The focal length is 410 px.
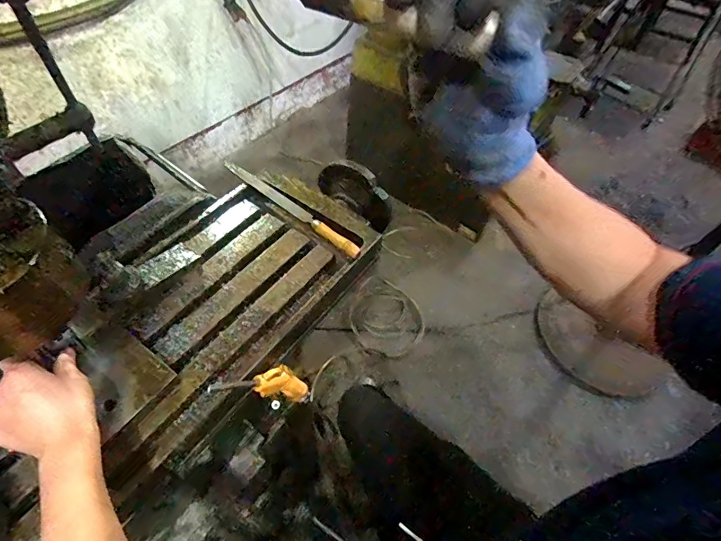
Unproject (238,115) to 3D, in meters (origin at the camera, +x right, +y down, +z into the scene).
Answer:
(-0.599, -0.752, 1.968)

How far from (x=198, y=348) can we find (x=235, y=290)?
9.2 cm

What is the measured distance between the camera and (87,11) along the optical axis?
4.098ft

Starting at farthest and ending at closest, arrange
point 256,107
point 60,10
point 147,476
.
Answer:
point 256,107 > point 60,10 > point 147,476

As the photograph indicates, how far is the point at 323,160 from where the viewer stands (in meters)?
2.17

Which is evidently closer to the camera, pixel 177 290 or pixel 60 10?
pixel 177 290

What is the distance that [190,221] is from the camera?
0.60 metres

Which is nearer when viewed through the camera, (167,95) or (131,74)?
(131,74)

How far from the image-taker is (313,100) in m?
2.46

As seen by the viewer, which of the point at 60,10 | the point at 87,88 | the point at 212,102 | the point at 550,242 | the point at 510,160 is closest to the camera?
the point at 510,160

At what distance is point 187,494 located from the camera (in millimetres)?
529

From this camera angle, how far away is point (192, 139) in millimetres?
1859

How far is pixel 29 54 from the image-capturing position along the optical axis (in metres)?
1.17

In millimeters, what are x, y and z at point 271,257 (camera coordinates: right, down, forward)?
(-127, -18, 571)

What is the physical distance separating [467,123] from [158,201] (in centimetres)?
49.1

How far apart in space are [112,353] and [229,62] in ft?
5.41

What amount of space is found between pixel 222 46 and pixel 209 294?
5.024ft

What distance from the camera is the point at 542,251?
0.34m

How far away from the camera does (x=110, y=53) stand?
1.38m

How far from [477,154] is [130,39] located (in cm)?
163.1

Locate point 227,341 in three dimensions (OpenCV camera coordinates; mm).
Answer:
(-161, 86, 485)

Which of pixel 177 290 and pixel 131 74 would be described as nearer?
pixel 177 290

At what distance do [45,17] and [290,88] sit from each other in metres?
1.27
